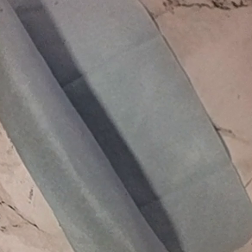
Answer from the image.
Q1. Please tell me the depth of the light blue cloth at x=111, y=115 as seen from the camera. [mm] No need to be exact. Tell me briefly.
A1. Approximately 108 mm.

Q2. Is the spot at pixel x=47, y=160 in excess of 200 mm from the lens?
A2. No.

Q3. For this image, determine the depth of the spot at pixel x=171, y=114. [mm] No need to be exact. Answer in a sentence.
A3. The camera is 103 mm from the spot at pixel x=171, y=114.

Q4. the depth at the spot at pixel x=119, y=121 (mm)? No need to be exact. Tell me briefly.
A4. Maybe 107 mm.

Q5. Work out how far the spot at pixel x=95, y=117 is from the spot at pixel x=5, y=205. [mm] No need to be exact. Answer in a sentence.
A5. It's about 55 mm.

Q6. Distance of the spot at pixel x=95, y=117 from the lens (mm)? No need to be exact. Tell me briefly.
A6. Close to 109 mm.

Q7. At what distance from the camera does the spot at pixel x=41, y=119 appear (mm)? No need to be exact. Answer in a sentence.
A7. The spot at pixel x=41, y=119 sits about 105 mm away.

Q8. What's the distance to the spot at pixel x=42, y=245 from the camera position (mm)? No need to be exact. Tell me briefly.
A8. Around 113 mm.

